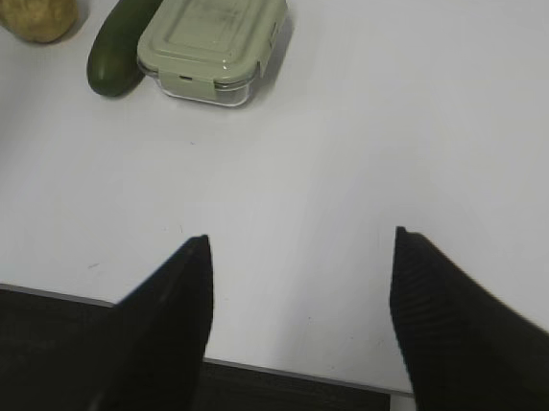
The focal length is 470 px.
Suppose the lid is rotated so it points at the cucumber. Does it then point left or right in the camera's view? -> left
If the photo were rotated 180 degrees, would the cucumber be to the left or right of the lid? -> right
